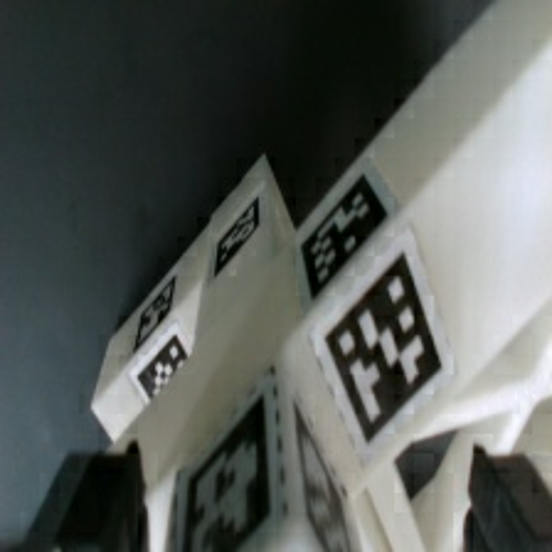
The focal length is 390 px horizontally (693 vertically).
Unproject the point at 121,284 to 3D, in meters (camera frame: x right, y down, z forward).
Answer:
(-0.075, 0.003, 0.185)

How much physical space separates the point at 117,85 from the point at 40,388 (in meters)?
0.096

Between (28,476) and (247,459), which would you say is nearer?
(247,459)

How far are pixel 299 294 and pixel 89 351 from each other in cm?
14.0

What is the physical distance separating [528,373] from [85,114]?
0.556 feet

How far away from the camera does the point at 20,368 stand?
0.190 meters

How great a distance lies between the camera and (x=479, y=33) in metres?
0.093

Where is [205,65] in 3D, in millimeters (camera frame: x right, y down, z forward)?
(-32, -49, 166)

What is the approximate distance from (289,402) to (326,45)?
0.380 ft

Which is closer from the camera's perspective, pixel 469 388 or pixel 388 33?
pixel 469 388

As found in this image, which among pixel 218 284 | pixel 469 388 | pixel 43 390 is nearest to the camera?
pixel 469 388

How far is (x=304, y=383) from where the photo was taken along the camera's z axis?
0.281 ft

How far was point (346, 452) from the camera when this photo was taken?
91 millimetres

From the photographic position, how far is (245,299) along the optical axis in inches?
4.36

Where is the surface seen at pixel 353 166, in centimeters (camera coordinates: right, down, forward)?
(2.0, -1.6, 10.5)

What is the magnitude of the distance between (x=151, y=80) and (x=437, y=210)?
0.128m

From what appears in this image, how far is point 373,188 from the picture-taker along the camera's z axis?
9.3 cm

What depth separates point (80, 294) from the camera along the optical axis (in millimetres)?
184

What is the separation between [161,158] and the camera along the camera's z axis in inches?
6.81

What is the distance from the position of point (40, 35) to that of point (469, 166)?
162 millimetres

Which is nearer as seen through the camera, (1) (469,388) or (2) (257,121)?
(1) (469,388)

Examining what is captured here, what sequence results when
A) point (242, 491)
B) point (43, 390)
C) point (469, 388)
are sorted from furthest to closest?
point (43, 390), point (469, 388), point (242, 491)

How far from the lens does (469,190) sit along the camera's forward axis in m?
0.079
